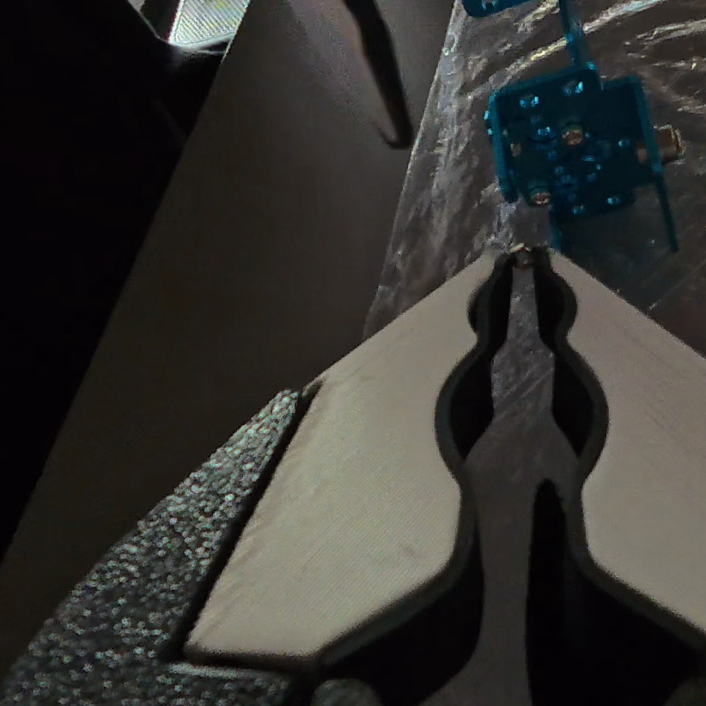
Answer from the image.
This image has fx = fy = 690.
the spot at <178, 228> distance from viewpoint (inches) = 11.0
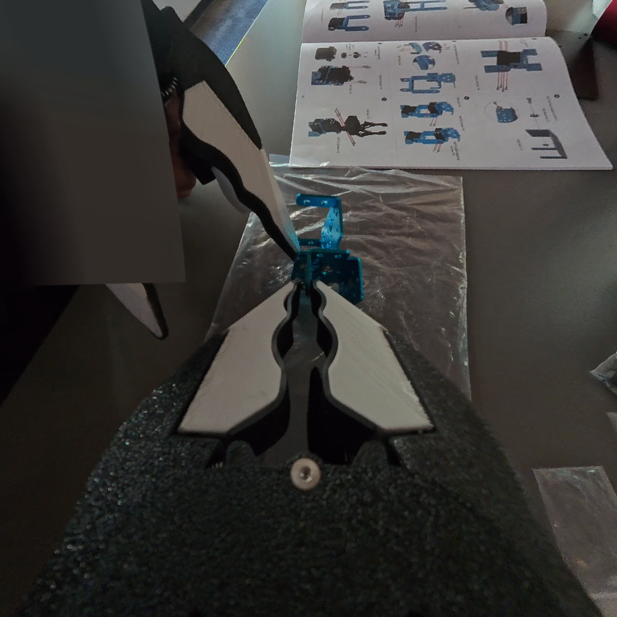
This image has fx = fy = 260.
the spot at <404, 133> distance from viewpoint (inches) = 10.1
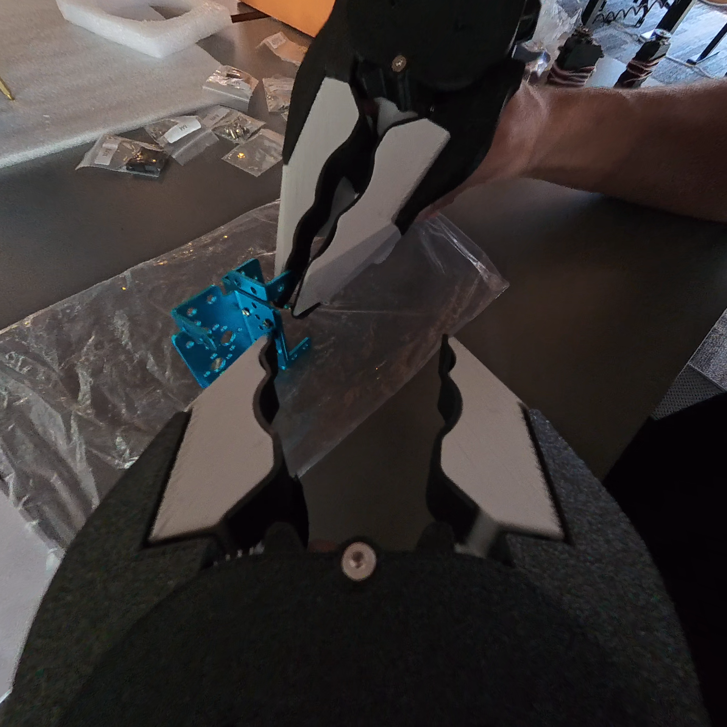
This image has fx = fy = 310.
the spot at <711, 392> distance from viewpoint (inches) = 11.8
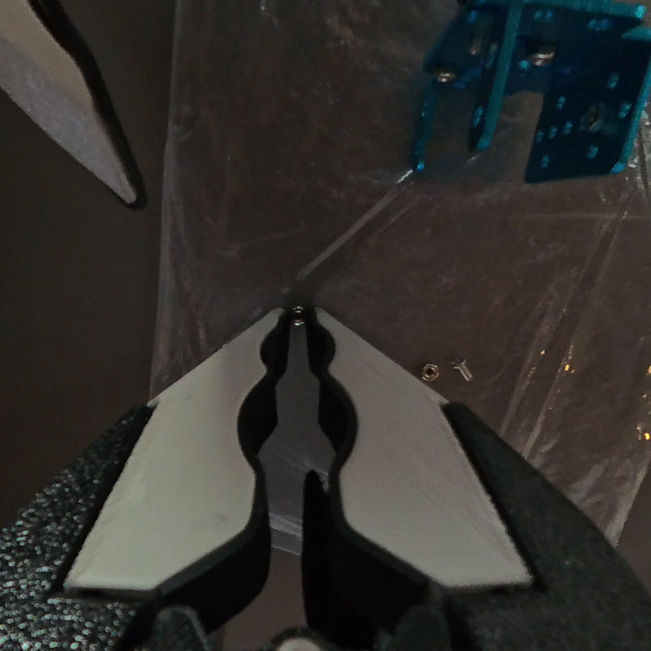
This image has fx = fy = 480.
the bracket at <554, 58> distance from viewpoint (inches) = 4.2
